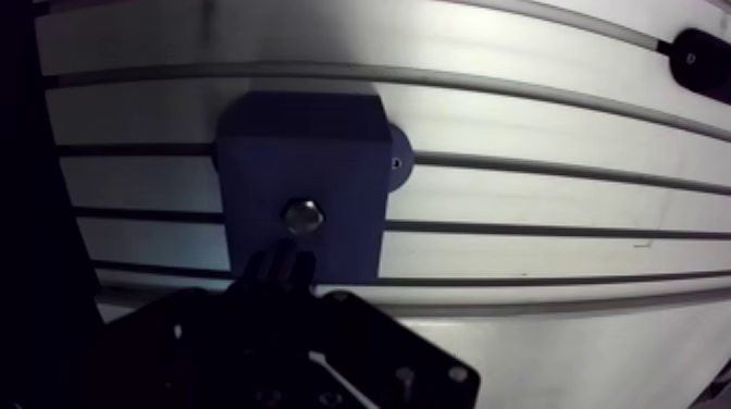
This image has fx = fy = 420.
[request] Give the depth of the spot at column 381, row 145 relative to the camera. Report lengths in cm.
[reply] 17.1cm
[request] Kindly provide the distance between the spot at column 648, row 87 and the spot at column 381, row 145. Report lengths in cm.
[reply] 20.3cm
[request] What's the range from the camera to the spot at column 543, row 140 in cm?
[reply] 24.6cm
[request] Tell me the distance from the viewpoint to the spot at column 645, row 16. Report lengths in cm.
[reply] 19.8cm
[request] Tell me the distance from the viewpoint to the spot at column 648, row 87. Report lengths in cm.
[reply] 22.4cm
